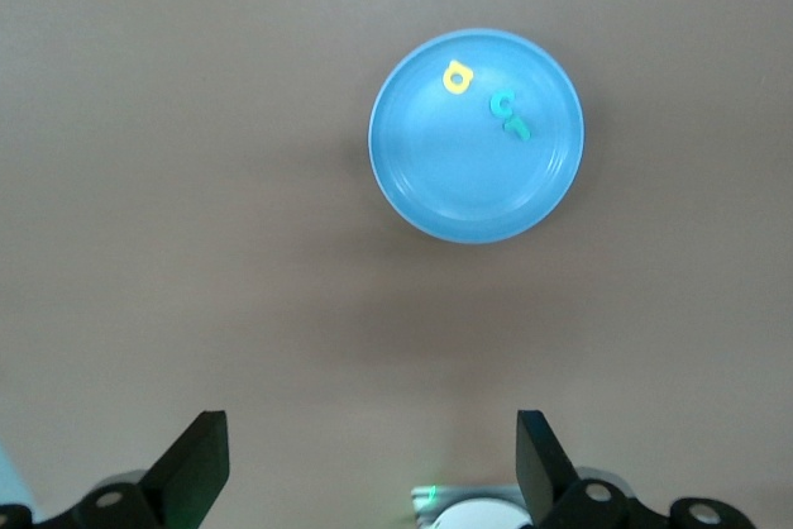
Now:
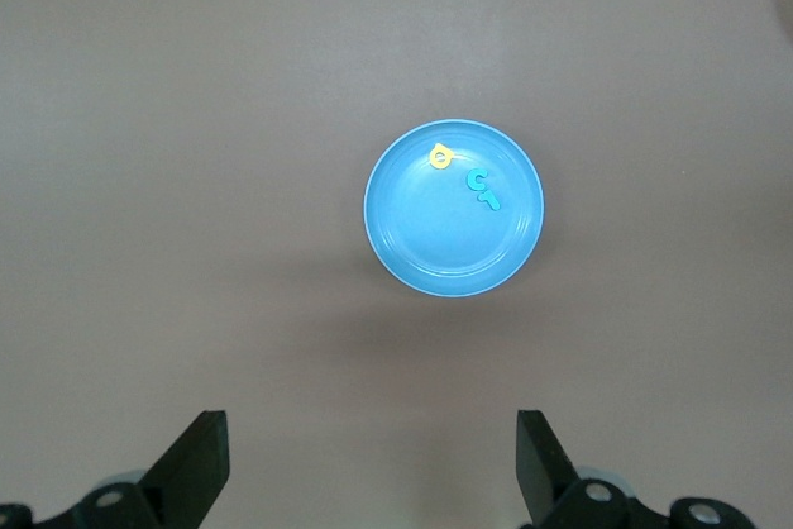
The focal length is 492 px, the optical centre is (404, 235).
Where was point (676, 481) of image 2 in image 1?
[720, 423]
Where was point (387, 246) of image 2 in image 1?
[398, 186]
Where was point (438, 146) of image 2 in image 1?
[453, 64]
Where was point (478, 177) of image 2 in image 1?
[504, 102]
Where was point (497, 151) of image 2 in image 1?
[527, 67]
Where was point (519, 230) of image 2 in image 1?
[552, 164]
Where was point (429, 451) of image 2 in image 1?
[454, 397]
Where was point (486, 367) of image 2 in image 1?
[514, 314]
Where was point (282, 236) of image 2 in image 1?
[279, 179]
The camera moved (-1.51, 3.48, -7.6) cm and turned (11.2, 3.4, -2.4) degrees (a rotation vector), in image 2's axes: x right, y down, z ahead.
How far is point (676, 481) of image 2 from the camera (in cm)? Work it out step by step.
Same point in image 1: (720, 423)
Lens distortion: small
With the camera's turn undone = (720, 423) rotated by (-11.2, -3.4, 2.4) degrees = (699, 548)
Disparity in y = 548 − 481 = 67 px
Pixels from centre = 548 − 235 = 313 px
Depth = (focal length × move down − pixels from centre × move ahead) / disparity = (492 × 3.48 − 313 × (-7.6)) / 67 = (1712.16 − (-2378.8)) / 67 = 4090.96 / 67 = 61.1 cm
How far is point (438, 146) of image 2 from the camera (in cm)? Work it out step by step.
Same point in image 1: (453, 64)
Lens distortion: small
With the camera's turn undone = (453, 64) rotated by (-11.2, -3.4, 2.4) degrees = (427, 168)
Disparity in y = 168 − 146 = 22 px
Pixels from centre = 168 − 235 = -67 px
Depth = (focal length × move down − pixels from centre × move ahead) / disparity = (492 × 3.48 − (-67) × (-7.6)) / 22 = (1712.16 − 509.2) / 22 = 1202.96 / 22 = 54.7 cm
